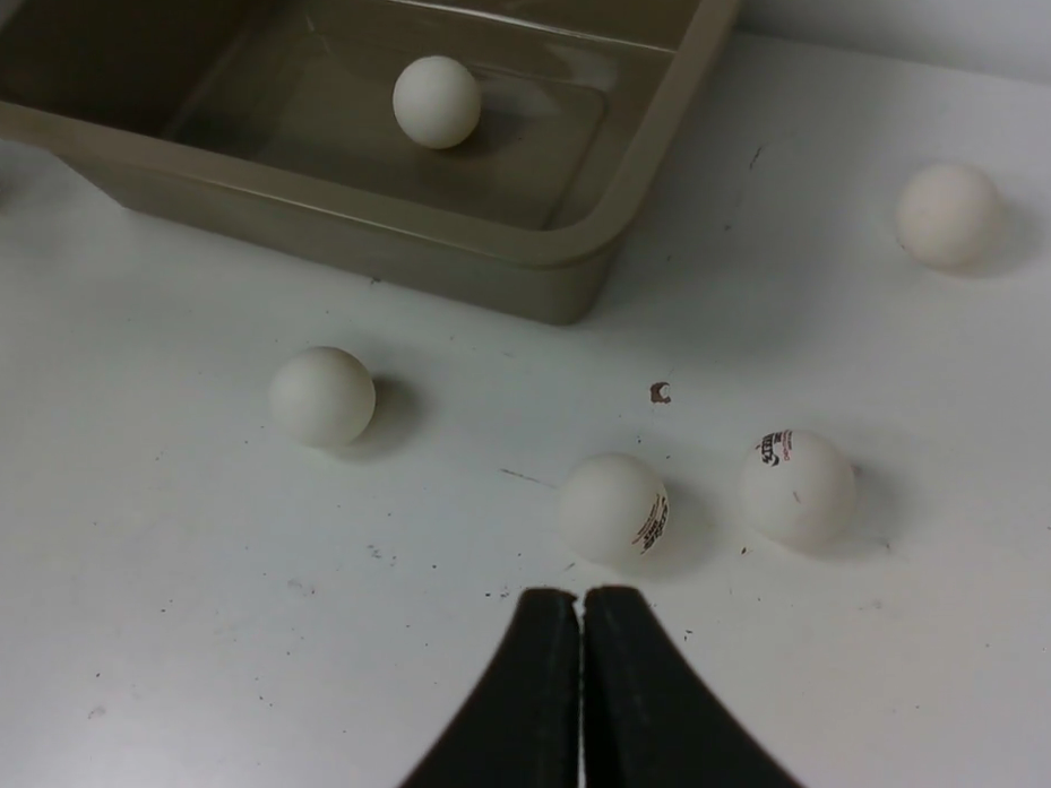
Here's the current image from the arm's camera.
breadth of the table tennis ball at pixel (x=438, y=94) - 1.5 in
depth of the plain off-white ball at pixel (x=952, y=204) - 15.5 in
